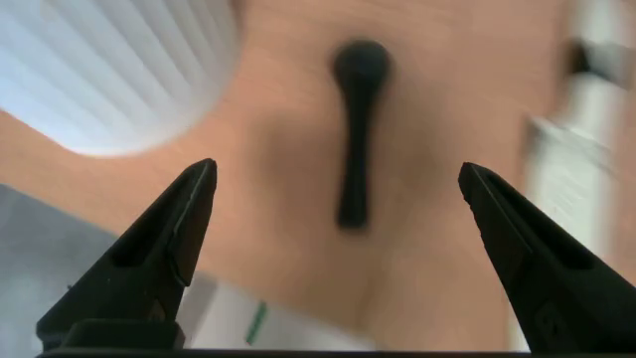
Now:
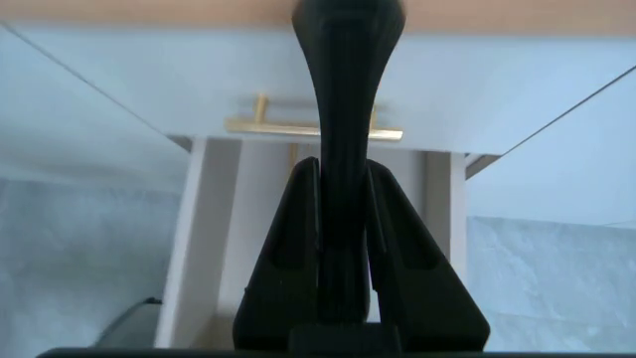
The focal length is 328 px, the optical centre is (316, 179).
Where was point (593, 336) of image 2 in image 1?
out of view
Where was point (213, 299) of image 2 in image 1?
out of view
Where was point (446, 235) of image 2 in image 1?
out of view
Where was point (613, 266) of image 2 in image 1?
out of view
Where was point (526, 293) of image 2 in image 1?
out of view
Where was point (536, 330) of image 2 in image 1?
out of view
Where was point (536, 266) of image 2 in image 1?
out of view
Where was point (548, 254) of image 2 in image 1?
out of view
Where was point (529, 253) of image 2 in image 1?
out of view
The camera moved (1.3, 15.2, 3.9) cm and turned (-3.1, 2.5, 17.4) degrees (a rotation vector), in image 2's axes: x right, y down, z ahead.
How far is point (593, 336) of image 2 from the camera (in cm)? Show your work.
In image 1: out of view, so can't triangulate
Depth ≈ 78.1 cm
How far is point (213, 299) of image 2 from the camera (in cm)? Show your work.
In image 1: out of view, so can't triangulate
Depth ≈ 49.0 cm
